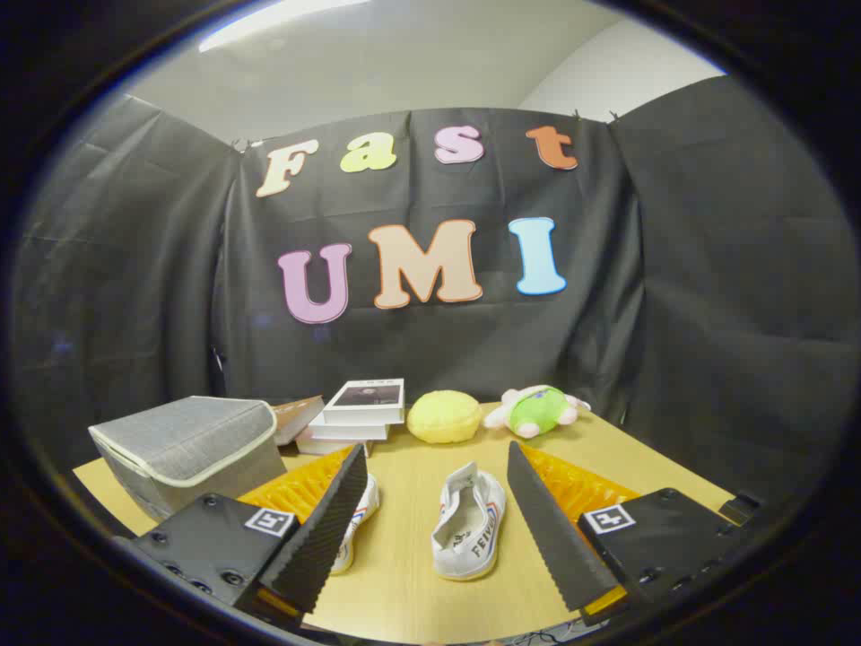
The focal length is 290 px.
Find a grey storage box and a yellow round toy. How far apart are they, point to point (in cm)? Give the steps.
Grey storage box: at (217, 460), depth ≈ 24.7 cm
Yellow round toy: at (444, 415), depth ≈ 59.7 cm
Offset across the image ≈ 28.0 cm
Depth offset = 59.7 - 24.7 = 35.0 cm
Total distance = sqrt(offset across the image^2 + depth offset^2) = sqrt(28.0^2 + 35.0^2) = 44.8 cm
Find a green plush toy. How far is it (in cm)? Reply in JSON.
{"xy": [535, 409], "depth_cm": 57.0}
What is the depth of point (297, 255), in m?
1.034
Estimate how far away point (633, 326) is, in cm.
90.3
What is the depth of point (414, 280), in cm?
102.6
